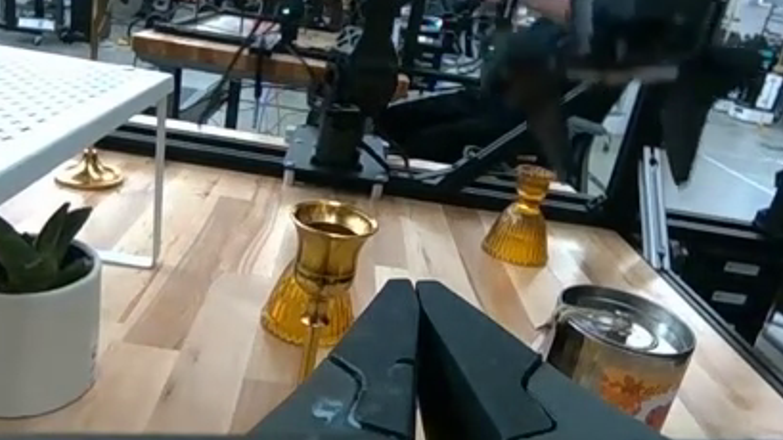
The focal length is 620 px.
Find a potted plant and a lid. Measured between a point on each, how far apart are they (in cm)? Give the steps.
Potted plant: at (23, 278), depth ≈ 32.5 cm
Lid: at (615, 316), depth ≈ 35.2 cm
Offset in the image plane ≈ 32.3 cm
Depth offset = 35.2 - 32.5 = 2.7 cm
Distance = sqrt(offset in the image plane^2 + depth offset^2) = sqrt(32.3^2 + 2.7^2) = 32.4 cm
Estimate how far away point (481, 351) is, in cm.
7.8
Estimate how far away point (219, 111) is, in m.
1.67
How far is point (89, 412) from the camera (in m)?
0.34
